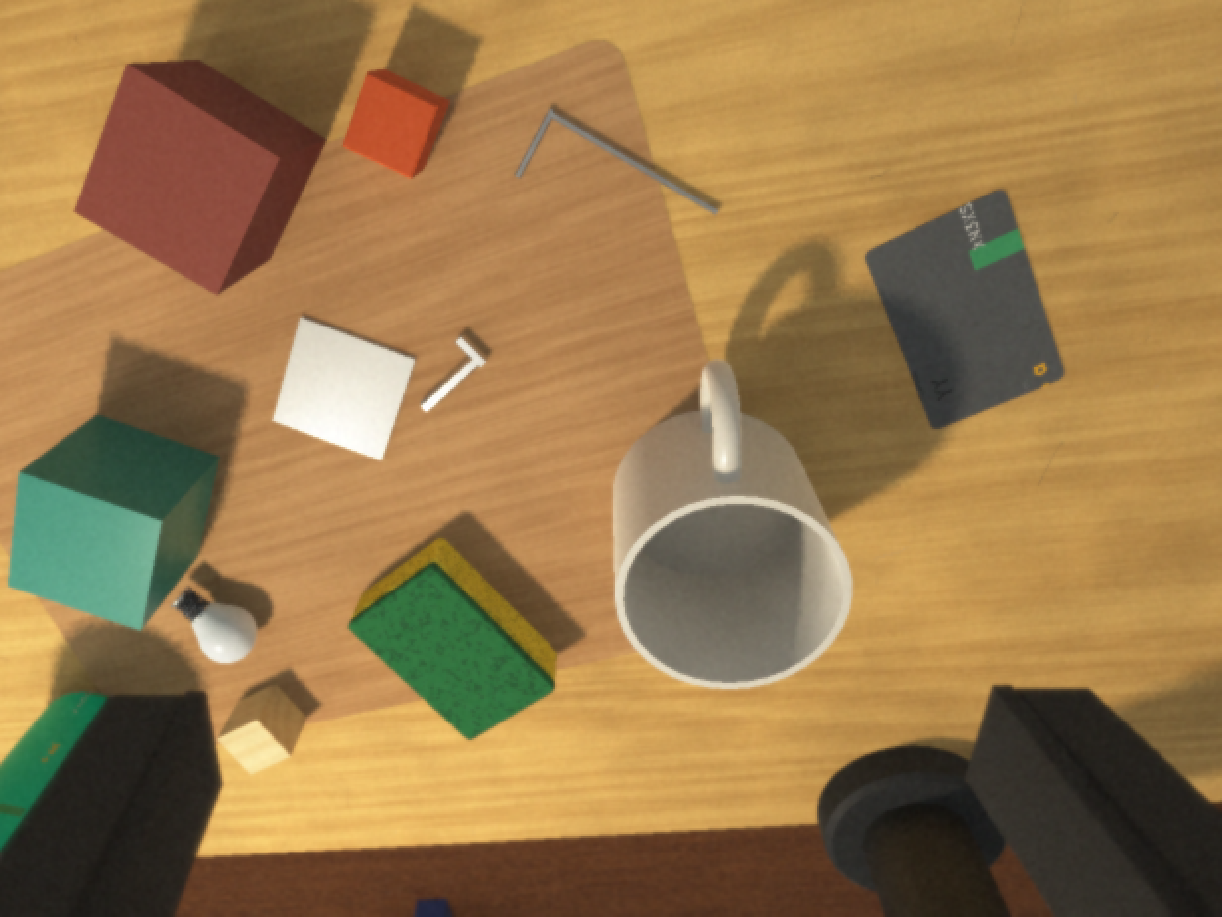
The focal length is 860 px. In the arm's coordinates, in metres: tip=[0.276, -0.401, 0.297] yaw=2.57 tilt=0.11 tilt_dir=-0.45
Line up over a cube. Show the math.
Cube: at (197, 171)
Spot straight below the gripper: (599, 210)
Gap right in the picture ≈ -0.139 m
Gap up in the picture ≈ 0.021 m
Picture right, in the arm's axes = (cos(yaw), sin(yaw)) = (cos(2.57), sin(2.57)) = (-0.841, 0.541)
Picture up, in the arm's axes = (-sin(yaw), cos(yaw)) = (-0.541, -0.841)
Move = gap right × picture right + gap up × picture up = -0.139 × (-0.841, 0.541) + 0.021 × (-0.541, -0.841) = (0.106, -0.093) m
New position = tip + move = (0.276, -0.401) + (0.106, -0.093) = (0.382, -0.494) m
Distance to move = √(0.106² + (-0.093)²) = 0.141 m
Lined up before moving (within 0.02 m)? 0.141 ≥ 0.02, so no
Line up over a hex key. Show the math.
Hex key: at (610, 149)
Spot straight below the gripper: (599, 210)
Gap right in the picture ≈ 0.003 m
Gap up in the picture ≈ 0.023 m
Picture right, in the arm's axes = (cos(yaw), sin(yaw)) = (cos(2.57), sin(2.57)) = (-0.841, 0.541)
Picture up, in the arm's axes = (-sin(yaw), cos(yaw)) = (-0.541, -0.841)
Move = gap right × picture right + gap up × picture up = 0.003 × (-0.841, 0.541) + 0.023 × (-0.541, -0.841) = (-0.015, -0.018) m
New position = tip + move = (0.276, -0.401) + (-0.015, -0.018) = (0.261, -0.419) m
Distance to move = √((-0.015)² + (-0.018)²) = 0.023 m
Lined up before moving (within 0.02 m)? 0.023 ≥ 0.02, so no
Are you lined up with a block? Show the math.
Block: at (395, 122)
Spot straight below the gripper: (599, 210)
Gap right in the picture ≈ -0.075 m
Gap up in the picture ≈ 0.035 m
Picture right, in the arm's axes = (cos(yaw), sin(yaw)) = (cos(2.57), sin(2.57)) = (-0.841, 0.541)
Picture up, in the arm's axes = (-sin(yaw), cos(yaw)) = (-0.541, -0.841)
Move = gap right × picture right + gap up × picture up = -0.075 × (-0.841, 0.541) + 0.035 × (-0.541, -0.841) = (0.044, -0.070) m
New position = tip + move = (0.276, -0.401) + (0.044, -0.070) = (0.320, -0.471) m
Distance to move = √(0.044² + (-0.070)²) = 0.083 m
Lined up (within 0.02 m)? 0.083 ≥ 0.02, so no
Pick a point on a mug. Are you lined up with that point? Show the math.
Mug: at (725, 560)
Spot straight below the gripper: (599, 210)
Gap right in the picture ≈ 0.065 m
Gap up in the picture ≈ -0.158 m
Picture right, in the arm's axes = (cos(yaw), sin(yaw)) = (cos(2.57), sin(2.57)) = (-0.841, 0.541)
Picture up, in the arm's axes = (-sin(yaw), cos(yaw)) = (-0.541, -0.841)
Move = gap right × picture right + gap up × picture up = 0.065 × (-0.841, 0.541) + (-0.158) × (-0.541, -0.841) = (0.031, 0.168) m
New position = tip + move = (0.276, -0.401) + (0.031, 0.168) = (0.307, -0.233) m
Distance to move = √(0.031² + 0.168²) = 0.171 m
Lined up (within 0.02 m)? 0.171 ≥ 0.02, so no
